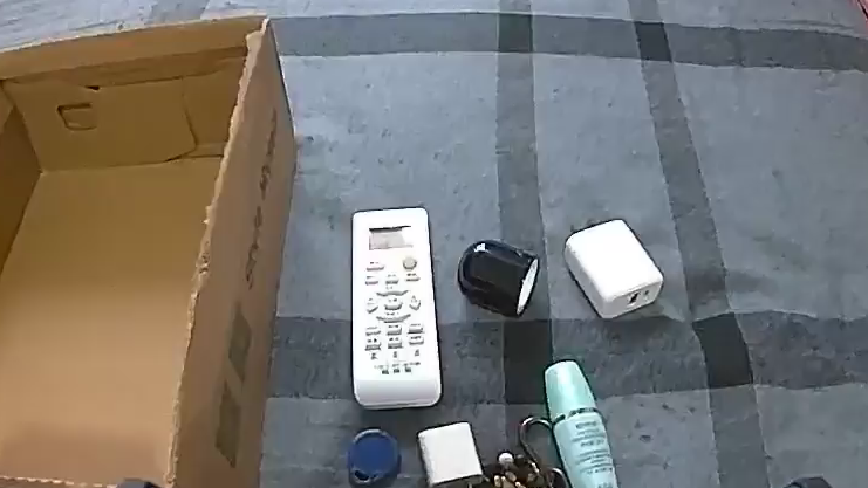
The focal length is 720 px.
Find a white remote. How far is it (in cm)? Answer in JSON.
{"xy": [394, 303], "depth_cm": 41.1}
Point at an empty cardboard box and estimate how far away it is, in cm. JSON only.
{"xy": [69, 286], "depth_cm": 43.1}
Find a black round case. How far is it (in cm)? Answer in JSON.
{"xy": [494, 276], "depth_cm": 40.8}
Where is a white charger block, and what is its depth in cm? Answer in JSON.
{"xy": [612, 267], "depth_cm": 42.3}
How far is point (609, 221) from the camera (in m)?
0.465
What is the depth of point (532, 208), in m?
0.471
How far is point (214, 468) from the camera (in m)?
0.296
